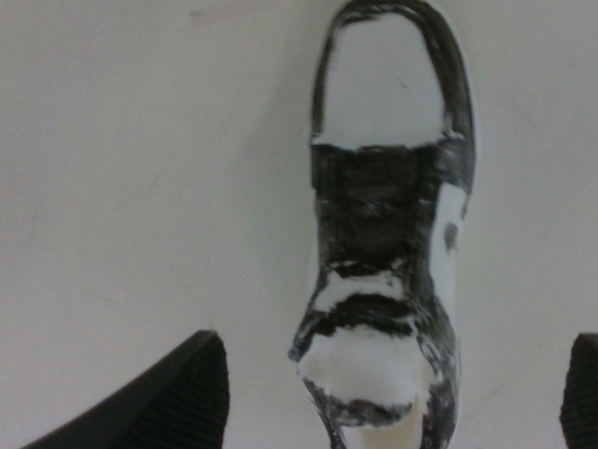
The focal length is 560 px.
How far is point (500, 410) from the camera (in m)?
0.23
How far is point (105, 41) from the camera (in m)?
0.23
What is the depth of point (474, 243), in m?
0.21
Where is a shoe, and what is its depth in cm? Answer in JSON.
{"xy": [373, 354], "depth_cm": 16.8}
